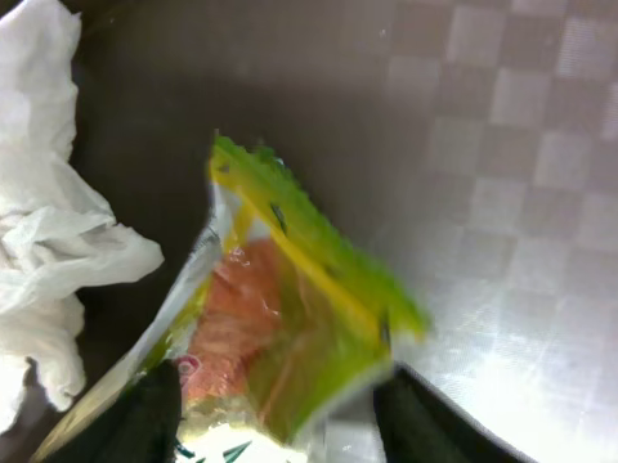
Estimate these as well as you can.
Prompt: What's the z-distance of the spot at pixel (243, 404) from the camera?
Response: It's 3.9 inches away.

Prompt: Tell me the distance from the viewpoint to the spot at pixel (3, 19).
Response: 3.2 inches, roughly.

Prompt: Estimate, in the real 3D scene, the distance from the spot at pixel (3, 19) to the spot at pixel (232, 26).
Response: About 2.0 inches.

